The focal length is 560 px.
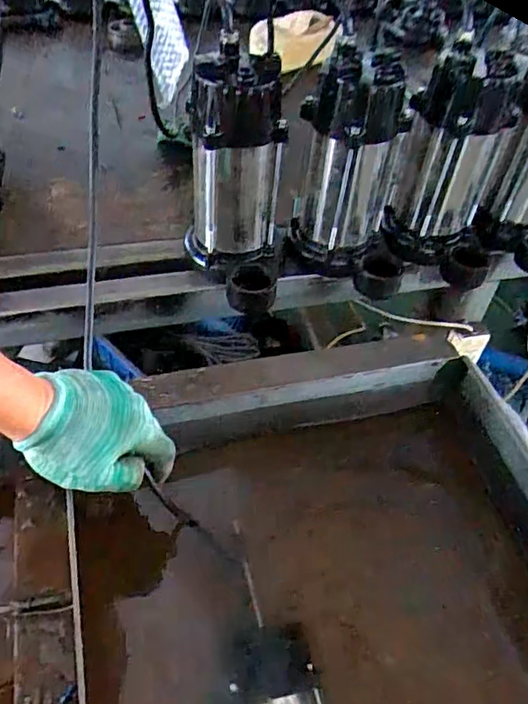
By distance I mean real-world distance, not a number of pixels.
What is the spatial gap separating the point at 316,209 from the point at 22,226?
408 millimetres

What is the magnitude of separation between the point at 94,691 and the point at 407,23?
1550 mm

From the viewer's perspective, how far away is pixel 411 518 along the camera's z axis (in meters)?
0.660

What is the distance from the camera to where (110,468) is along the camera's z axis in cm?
44.7

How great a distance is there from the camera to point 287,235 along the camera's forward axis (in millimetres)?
720

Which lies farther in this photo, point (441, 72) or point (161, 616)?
point (441, 72)

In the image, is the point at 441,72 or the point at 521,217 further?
the point at 521,217

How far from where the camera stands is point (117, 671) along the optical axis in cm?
51.0

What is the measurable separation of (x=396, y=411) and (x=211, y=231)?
0.309 metres

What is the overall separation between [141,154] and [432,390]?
56.9cm

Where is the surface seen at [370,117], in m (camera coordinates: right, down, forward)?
(0.109, -0.238, 0.568)

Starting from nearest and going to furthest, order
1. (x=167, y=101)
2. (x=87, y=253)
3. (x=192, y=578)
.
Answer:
(x=192, y=578) < (x=87, y=253) < (x=167, y=101)

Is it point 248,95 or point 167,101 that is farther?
point 167,101

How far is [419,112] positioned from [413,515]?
1.543ft

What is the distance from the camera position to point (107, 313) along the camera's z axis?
0.658 meters

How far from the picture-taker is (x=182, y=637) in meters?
0.542

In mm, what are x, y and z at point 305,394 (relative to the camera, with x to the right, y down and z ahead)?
(45, 46, 613)

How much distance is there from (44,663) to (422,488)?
440mm

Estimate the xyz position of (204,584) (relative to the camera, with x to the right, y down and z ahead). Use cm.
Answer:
(-6.1, 23.9, 57.3)

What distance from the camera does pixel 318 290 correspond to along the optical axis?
72.7 centimetres

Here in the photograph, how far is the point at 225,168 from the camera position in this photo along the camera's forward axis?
1.930ft

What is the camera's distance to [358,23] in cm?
148.4

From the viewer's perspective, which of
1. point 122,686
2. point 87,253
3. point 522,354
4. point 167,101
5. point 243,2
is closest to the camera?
point 122,686
